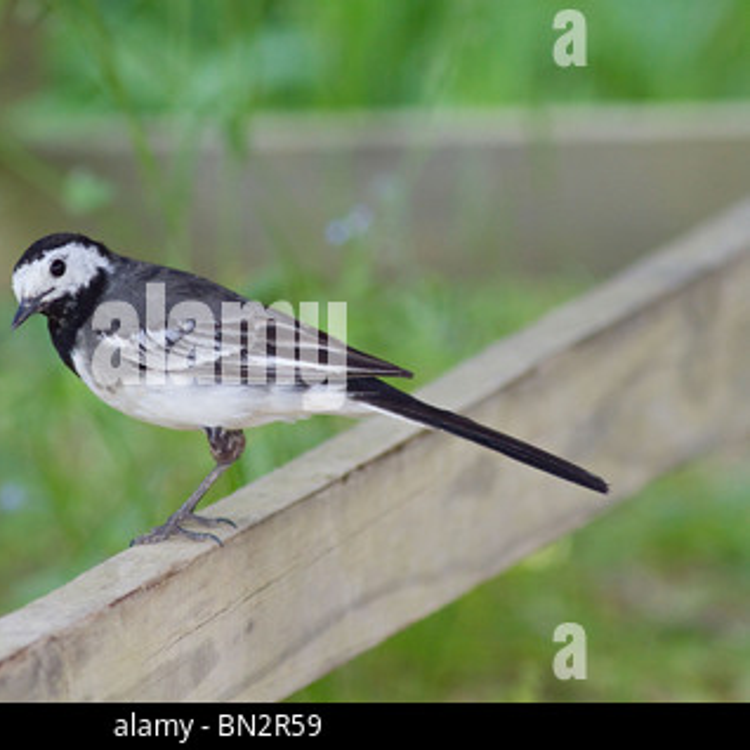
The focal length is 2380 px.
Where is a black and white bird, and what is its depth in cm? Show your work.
Pixel: (215, 362)
Endpoints: (12, 286), (607, 489)
Apparent size = √((607 − 12)² + (489 − 286)²) = 629 px
Actual size ≈ 16.5 cm
Distance = focal length × actual size ÷ apparent size = 2380 × 16.5 ÷ 629 = 62.4 cm
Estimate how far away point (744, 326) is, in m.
0.826
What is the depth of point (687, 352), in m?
0.804
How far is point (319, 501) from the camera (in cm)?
63.7
